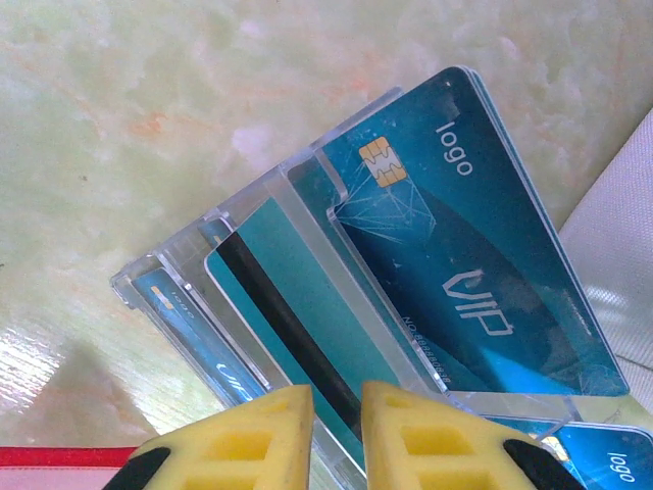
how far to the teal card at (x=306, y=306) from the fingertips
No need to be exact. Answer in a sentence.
The gap is 23 mm.
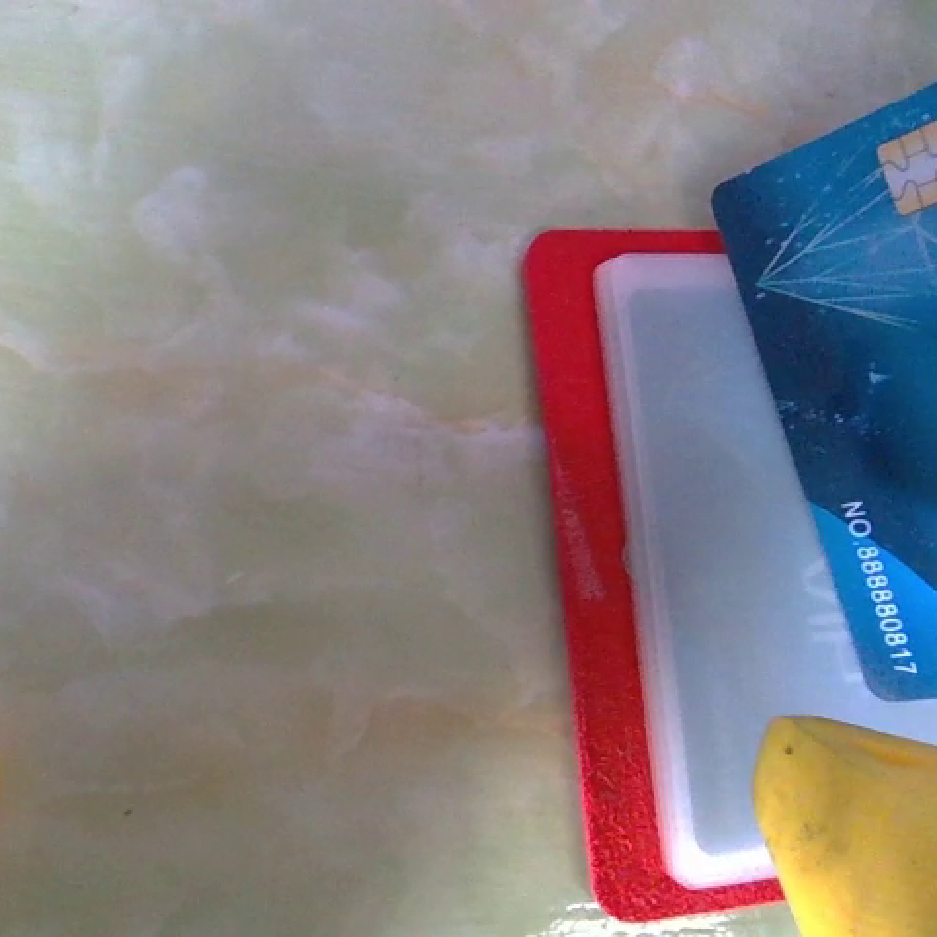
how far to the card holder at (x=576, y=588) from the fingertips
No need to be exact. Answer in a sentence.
The gap is 39 mm.
